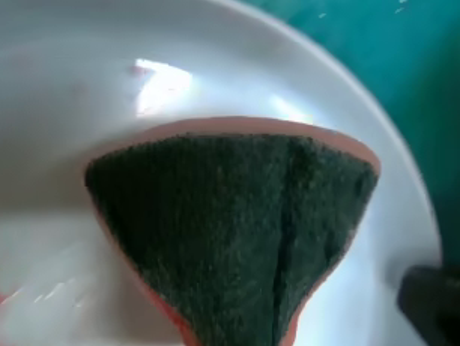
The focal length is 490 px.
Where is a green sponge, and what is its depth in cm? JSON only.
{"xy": [232, 208], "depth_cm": 8.8}
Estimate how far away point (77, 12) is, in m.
0.12
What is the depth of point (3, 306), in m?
0.13
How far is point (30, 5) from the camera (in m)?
0.11
